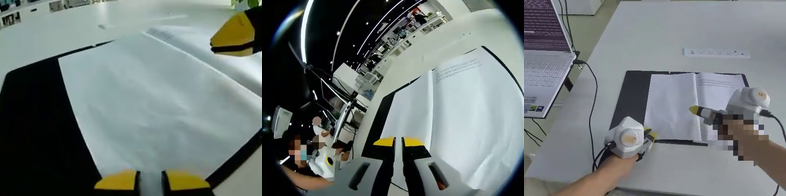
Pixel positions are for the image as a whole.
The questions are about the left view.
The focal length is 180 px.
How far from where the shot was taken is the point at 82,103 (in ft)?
0.652

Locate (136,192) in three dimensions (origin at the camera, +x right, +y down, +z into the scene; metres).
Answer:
(0.002, 0.048, 0.083)

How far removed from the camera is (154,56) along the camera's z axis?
27.0 cm

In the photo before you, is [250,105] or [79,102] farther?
[79,102]

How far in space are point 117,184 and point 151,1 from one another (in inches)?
38.29

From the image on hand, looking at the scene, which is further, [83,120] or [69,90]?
[69,90]

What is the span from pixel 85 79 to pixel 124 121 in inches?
4.06

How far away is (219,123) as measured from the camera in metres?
0.151

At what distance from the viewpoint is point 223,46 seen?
6.48 inches

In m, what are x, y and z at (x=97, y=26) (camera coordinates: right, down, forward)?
(-0.099, -0.204, 0.480)

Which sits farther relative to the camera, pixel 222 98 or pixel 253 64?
pixel 253 64

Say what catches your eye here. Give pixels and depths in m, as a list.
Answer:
- turned page (157,99): 0.191 m

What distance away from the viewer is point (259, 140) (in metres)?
0.136

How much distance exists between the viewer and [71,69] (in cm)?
26.8

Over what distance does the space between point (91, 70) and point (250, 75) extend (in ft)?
0.743

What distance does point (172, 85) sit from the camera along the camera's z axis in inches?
8.11

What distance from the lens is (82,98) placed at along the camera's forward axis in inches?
8.12

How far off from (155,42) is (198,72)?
0.118m
